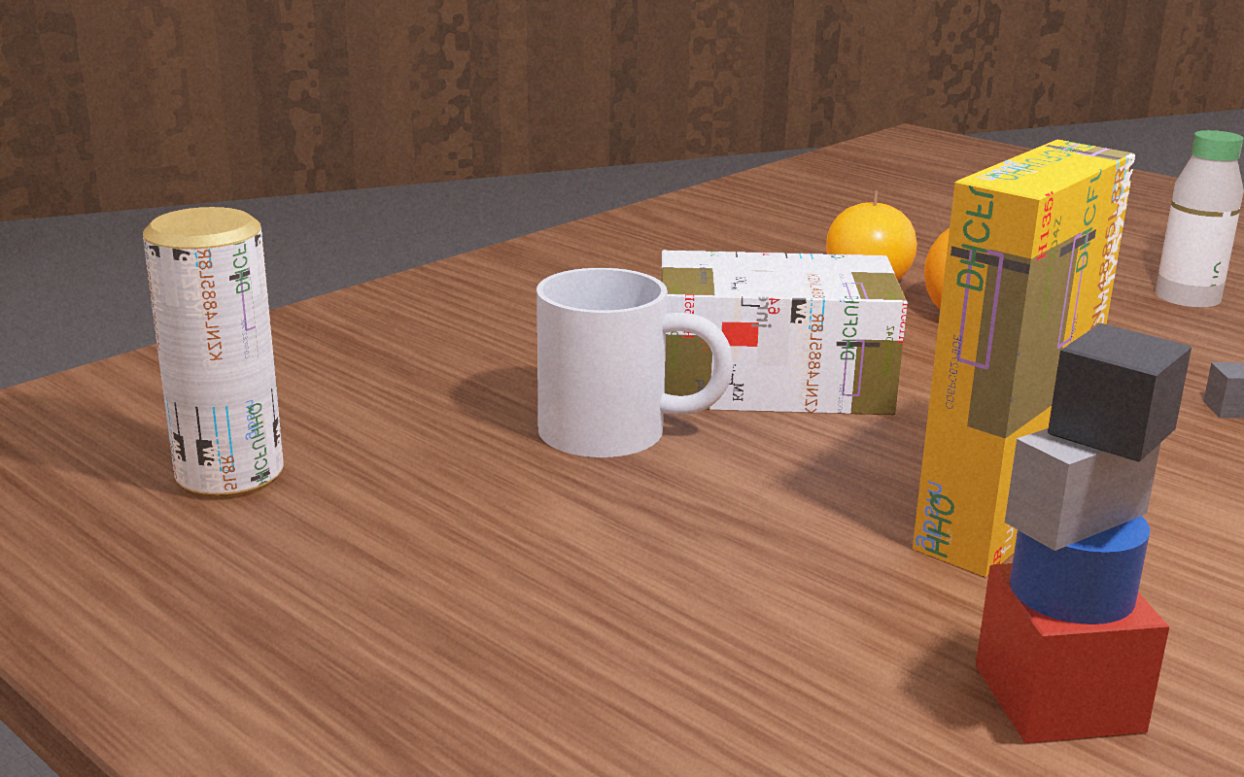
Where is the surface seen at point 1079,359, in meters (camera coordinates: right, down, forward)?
(0.158, -0.010, 0.480)

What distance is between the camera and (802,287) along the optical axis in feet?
2.52

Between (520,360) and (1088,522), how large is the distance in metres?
0.42

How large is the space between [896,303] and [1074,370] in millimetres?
272

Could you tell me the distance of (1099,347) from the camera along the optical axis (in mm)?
484

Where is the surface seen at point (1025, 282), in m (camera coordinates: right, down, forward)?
(0.164, -0.043, 0.565)

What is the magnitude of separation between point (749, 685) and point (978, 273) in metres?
0.19

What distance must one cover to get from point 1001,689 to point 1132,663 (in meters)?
0.05

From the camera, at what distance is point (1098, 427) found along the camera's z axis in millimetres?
483

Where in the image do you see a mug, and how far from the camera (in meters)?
(613, 361), 0.704 meters

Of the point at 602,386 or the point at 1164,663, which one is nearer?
the point at 1164,663

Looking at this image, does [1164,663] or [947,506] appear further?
[947,506]

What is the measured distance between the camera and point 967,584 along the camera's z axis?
61.7 cm

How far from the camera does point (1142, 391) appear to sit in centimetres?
46.9

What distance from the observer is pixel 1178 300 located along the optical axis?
949 mm

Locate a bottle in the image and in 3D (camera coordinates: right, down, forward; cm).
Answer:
(1202, 222), at (38.6, -11.0, 92.3)

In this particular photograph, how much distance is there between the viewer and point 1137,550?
1.624ft

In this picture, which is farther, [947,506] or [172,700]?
[947,506]

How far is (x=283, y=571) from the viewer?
0.62m
